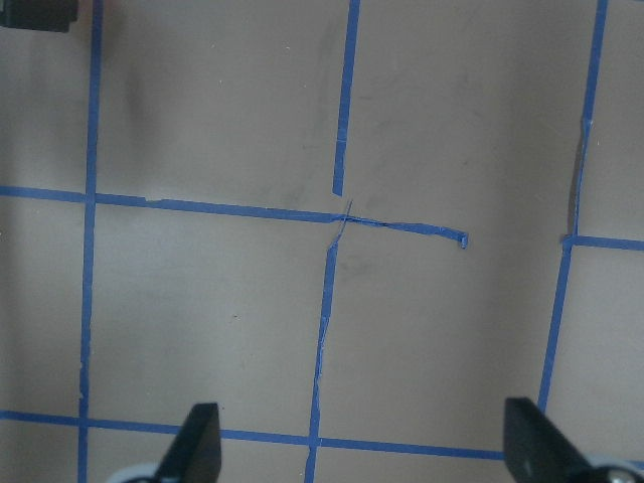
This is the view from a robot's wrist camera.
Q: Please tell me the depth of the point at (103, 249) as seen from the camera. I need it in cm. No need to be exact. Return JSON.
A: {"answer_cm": 47}
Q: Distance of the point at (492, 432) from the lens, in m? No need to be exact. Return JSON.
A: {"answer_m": 0.49}
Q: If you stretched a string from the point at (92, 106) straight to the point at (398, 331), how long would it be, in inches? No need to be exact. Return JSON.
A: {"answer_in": 15}
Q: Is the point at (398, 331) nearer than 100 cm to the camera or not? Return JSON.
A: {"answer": true}
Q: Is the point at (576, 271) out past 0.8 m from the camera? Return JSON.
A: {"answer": false}
